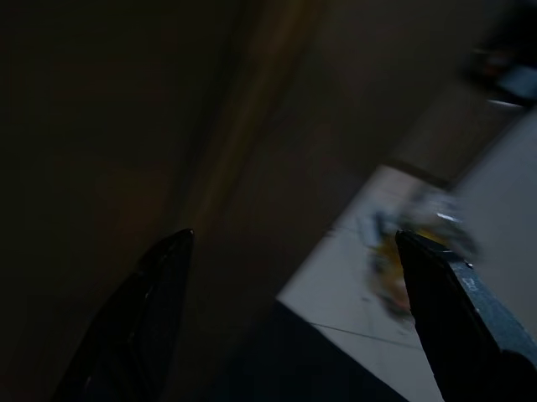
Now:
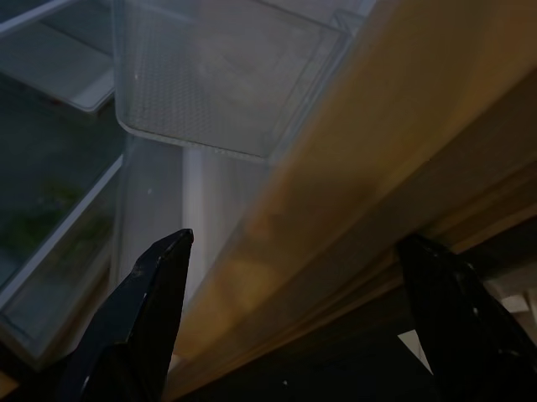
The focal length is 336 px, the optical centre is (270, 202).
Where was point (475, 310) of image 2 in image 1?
on the gripper
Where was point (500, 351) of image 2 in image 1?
on the gripper
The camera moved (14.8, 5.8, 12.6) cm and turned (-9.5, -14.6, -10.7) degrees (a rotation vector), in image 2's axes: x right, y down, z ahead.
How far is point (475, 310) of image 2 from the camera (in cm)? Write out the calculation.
Same point in image 1: it moves with the camera, so can't triangulate
Depth by eye ≈ 7.1 cm
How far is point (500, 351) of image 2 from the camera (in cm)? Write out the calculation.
Same point in image 1: it moves with the camera, so can't triangulate
Depth by eye ≈ 6.4 cm
